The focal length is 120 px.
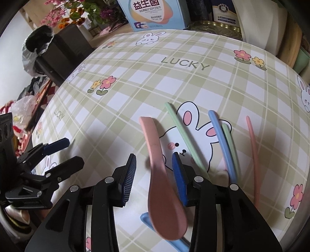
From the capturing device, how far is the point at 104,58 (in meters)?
0.31

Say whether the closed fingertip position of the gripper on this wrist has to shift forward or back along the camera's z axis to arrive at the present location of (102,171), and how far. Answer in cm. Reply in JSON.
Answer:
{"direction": "forward", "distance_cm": 2.0}

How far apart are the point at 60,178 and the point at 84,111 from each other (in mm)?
160

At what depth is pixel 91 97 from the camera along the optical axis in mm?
229

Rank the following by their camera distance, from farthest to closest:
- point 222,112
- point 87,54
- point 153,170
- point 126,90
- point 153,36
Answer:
point 87,54 > point 153,36 > point 126,90 > point 222,112 > point 153,170

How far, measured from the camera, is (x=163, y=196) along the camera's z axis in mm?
96

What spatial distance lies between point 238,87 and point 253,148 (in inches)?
3.74

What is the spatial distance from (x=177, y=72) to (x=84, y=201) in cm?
21.1

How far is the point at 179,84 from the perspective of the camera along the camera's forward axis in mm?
173

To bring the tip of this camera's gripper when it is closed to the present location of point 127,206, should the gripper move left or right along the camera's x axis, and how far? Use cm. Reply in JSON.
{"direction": "left", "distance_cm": 3.1}

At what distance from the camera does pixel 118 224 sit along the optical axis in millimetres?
111

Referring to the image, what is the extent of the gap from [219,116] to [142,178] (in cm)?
12.2

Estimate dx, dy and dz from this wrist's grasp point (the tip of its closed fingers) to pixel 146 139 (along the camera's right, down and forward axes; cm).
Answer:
(-0.9, -2.5, 0.7)

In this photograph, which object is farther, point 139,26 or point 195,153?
point 139,26

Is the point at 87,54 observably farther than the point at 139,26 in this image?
Yes

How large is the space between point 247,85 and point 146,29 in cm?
47.9

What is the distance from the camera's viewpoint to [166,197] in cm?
9.5

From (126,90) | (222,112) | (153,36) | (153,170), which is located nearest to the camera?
(153,170)

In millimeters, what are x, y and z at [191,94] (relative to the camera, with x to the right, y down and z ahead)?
(54, -48, 158)

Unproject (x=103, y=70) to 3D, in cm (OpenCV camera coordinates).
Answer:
(-12.9, -15.2, 26.8)

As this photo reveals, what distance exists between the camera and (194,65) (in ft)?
0.60

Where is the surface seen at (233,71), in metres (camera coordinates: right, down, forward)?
(0.138, -0.097, 0.154)

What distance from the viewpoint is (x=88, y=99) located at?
9.12 inches

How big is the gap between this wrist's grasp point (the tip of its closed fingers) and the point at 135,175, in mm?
29

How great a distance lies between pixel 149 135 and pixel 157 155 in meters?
0.03

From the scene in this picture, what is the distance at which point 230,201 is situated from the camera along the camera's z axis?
5.3 centimetres

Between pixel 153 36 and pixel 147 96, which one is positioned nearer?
pixel 147 96
